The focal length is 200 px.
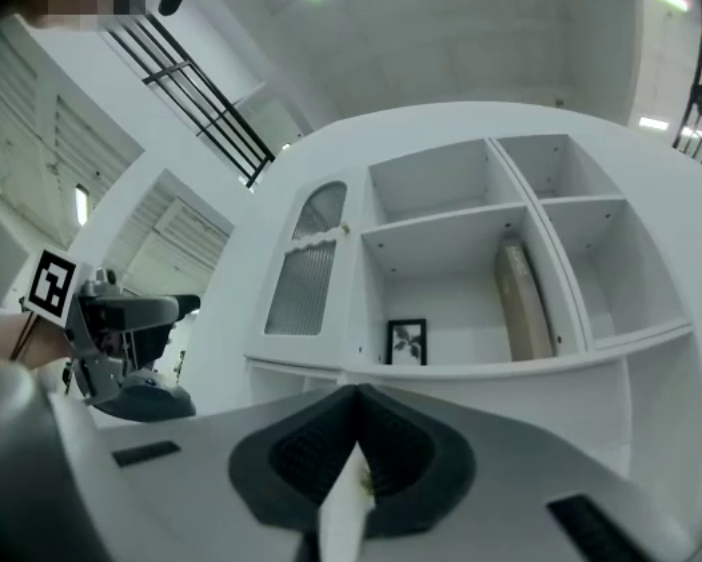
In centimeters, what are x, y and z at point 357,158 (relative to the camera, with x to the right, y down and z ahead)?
(3.7, -82.2, 123.0)

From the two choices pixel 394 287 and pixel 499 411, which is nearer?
pixel 499 411

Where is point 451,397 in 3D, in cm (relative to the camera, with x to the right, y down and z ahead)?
(25.2, 29.2, 43.0)

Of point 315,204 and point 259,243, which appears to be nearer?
point 315,204

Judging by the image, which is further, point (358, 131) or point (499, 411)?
point (358, 131)

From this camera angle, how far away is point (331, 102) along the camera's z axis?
11.894 feet

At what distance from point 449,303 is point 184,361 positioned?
1.607m

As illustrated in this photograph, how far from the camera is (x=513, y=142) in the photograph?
1.439ft

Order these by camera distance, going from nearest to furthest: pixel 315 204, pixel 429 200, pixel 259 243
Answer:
pixel 315 204 < pixel 429 200 < pixel 259 243

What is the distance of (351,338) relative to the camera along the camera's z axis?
0.383m

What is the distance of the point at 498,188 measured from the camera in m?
0.477

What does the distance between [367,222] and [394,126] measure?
1242mm

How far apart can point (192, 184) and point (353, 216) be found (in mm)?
1622

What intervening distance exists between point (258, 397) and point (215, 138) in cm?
263.0

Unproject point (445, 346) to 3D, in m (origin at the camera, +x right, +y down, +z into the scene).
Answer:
(0.253, 0.177, 0.498)

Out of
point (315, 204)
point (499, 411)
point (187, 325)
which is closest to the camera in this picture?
point (499, 411)

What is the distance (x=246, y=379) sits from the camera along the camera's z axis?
0.447 metres

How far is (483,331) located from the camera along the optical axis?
46.8 centimetres

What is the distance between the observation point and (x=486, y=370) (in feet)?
0.829

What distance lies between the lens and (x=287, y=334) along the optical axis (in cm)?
43.4

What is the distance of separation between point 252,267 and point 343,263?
908 mm

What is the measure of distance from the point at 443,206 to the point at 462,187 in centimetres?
10.2

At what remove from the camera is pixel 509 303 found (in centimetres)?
40.9
